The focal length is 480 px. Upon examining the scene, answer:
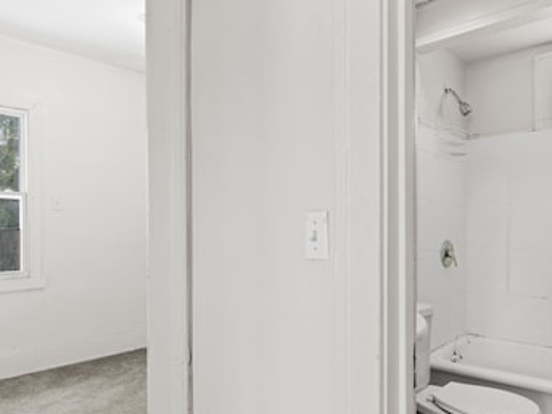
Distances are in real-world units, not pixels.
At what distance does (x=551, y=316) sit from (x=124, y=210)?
3644mm

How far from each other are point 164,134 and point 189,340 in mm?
668

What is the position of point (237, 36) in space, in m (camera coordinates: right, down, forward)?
(-0.11, -0.48, 1.39)

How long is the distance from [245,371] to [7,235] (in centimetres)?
326

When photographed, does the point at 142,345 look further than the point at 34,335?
Yes

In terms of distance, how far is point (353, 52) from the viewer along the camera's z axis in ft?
3.42

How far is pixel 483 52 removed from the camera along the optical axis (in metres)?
3.32

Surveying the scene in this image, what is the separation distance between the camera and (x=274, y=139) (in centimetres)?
125

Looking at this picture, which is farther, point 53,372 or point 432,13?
point 53,372

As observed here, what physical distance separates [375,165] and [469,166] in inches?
108

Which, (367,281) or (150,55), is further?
(150,55)

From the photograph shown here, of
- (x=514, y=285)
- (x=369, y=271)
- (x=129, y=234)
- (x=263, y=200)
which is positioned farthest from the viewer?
(x=129, y=234)

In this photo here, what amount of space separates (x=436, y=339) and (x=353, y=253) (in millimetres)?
2285

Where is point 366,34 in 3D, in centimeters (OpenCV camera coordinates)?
(19, -36, 102)

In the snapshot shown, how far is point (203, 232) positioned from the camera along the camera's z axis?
1.49 m

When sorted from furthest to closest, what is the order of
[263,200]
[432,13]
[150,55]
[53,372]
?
[53,372] > [432,13] > [150,55] > [263,200]

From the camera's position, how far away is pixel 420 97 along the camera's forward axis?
2.96 m

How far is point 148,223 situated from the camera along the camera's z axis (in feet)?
5.30

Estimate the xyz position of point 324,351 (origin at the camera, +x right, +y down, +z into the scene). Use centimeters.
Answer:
(11, 34, 109)

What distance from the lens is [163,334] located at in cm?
154

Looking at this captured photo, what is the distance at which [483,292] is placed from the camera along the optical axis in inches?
130

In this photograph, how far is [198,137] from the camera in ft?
4.99

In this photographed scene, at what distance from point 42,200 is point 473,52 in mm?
3506
